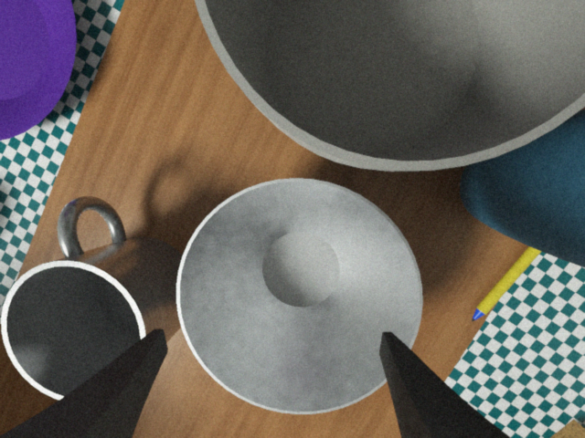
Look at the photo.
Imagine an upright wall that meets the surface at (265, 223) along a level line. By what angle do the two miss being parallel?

about 36°

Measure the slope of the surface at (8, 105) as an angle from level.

about 26°

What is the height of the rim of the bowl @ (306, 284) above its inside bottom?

about 2.6 inches

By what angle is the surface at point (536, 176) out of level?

about 88°

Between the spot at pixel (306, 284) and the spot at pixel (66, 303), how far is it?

about 7.2 inches

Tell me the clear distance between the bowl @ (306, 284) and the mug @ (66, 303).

about 0.7 inches

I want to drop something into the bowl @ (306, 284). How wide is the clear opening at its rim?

about 5.6 inches

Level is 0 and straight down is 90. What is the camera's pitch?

about 82°

